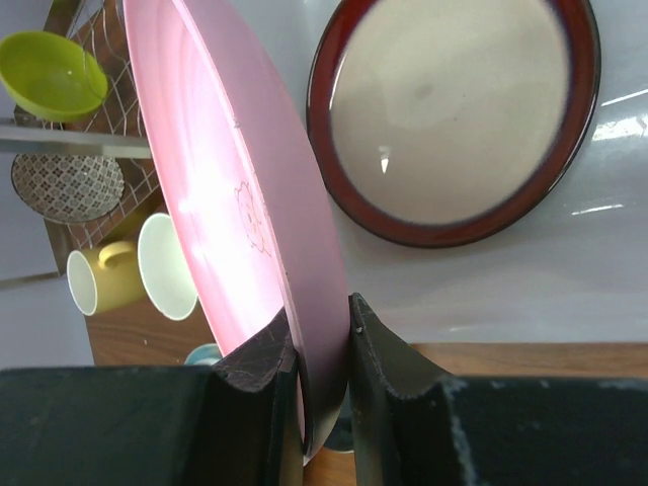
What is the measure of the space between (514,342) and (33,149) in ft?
1.198

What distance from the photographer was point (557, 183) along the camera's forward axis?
0.238 m

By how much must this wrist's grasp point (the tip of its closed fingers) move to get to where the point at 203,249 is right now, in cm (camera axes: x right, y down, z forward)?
(-7.9, -1.8, 9.8)

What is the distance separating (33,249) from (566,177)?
0.830 m

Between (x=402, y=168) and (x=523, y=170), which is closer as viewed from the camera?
(x=523, y=170)

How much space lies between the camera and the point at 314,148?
32.0 centimetres

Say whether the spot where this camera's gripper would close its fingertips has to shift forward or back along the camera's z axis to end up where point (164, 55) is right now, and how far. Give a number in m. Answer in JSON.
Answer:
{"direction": "forward", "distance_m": 0.038}

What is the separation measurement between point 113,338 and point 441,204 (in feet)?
2.085

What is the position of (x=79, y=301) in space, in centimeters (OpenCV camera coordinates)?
(-31.4, 6.4, 49.0)

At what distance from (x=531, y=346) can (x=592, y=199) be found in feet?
0.351

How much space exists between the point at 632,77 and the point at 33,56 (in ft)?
1.954

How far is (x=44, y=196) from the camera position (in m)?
0.488

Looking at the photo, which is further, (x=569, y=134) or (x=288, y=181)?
(x=569, y=134)

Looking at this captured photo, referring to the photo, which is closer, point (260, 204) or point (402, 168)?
point (260, 204)

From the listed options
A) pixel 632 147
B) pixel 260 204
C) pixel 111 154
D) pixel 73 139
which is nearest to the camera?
pixel 260 204

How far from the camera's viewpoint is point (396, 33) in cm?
27.8

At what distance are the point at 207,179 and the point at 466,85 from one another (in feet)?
0.574

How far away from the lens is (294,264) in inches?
3.55

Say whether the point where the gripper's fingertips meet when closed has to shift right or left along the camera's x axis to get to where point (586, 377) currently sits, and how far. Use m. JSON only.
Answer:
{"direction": "right", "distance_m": 0.023}

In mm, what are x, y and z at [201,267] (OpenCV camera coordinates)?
(-81, 11, 248)

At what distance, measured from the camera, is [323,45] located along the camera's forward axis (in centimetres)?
30.2

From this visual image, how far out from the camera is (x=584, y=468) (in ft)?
0.095

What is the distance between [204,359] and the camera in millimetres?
506

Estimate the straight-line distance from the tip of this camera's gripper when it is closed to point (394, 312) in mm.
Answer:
200

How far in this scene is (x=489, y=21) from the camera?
0.243m

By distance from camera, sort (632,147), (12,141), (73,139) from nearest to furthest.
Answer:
(632,147), (12,141), (73,139)

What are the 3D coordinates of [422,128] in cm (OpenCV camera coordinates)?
(6.3, -8.5, 27.8)
